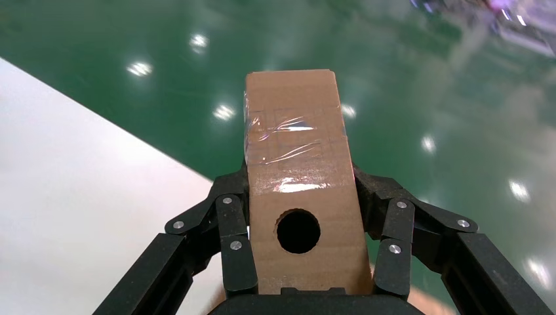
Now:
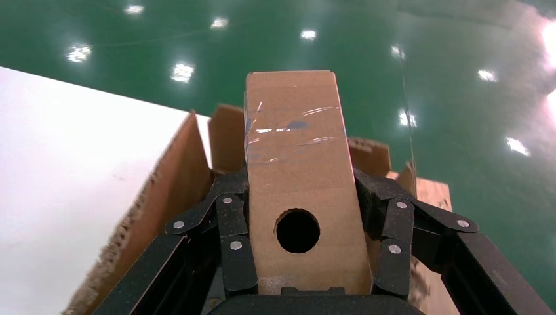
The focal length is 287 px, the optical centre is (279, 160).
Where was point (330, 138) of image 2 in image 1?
moved
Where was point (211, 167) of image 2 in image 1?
hidden
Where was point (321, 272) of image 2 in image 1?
moved
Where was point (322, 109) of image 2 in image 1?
moved
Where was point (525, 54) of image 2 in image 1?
out of view
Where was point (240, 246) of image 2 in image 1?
on the gripper
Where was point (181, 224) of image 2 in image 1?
on the gripper
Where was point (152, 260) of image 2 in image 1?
on the gripper
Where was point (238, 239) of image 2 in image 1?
on the gripper
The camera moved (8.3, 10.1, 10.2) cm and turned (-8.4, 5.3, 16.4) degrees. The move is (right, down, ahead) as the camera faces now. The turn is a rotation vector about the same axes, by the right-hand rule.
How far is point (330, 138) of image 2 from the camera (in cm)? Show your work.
Same point in image 1: it moved, so can't triangulate
Depth ~ 13.9 cm
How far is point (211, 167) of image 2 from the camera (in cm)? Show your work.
Same point in image 1: hidden, so can't triangulate
Depth ~ 52.4 cm
